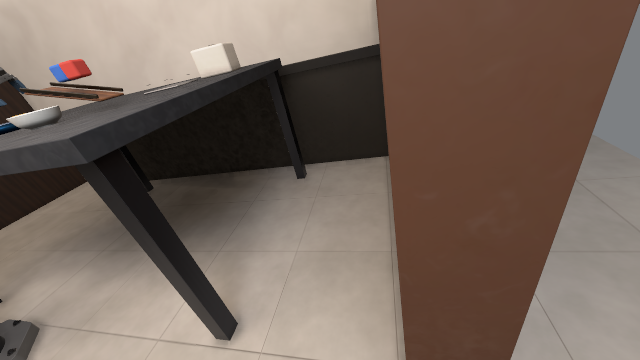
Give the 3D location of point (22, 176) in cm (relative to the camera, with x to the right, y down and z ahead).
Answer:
(-259.2, -3.0, 213.3)

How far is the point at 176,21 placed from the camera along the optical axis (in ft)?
5.214

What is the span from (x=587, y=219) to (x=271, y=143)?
1632 millimetres

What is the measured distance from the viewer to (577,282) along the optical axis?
2.370ft

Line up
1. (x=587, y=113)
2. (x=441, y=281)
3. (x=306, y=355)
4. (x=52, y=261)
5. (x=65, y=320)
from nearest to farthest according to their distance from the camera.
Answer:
(x=587, y=113) < (x=441, y=281) < (x=306, y=355) < (x=65, y=320) < (x=52, y=261)

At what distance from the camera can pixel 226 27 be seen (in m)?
1.551

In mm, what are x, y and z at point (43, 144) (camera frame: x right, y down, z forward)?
(-492, -63, 436)

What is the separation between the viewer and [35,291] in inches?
48.32

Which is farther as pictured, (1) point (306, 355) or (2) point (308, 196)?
(2) point (308, 196)

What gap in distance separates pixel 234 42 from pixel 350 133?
0.957m

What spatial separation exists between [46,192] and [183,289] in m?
2.700

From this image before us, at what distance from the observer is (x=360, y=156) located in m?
1.675

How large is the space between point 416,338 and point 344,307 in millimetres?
496

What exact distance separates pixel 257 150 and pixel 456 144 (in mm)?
1724

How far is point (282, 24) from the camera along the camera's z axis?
148.1 cm

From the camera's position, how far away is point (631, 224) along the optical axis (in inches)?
33.14

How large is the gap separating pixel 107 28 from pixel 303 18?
4.616 feet

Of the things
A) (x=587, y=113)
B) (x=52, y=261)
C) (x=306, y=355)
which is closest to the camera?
(x=587, y=113)

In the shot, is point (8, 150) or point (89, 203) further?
point (89, 203)

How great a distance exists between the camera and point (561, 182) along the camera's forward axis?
19.6 cm

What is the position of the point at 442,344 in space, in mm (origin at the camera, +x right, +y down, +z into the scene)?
(176, 237, 352)

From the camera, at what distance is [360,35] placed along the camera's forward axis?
143.4cm

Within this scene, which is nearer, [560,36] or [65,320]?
[560,36]
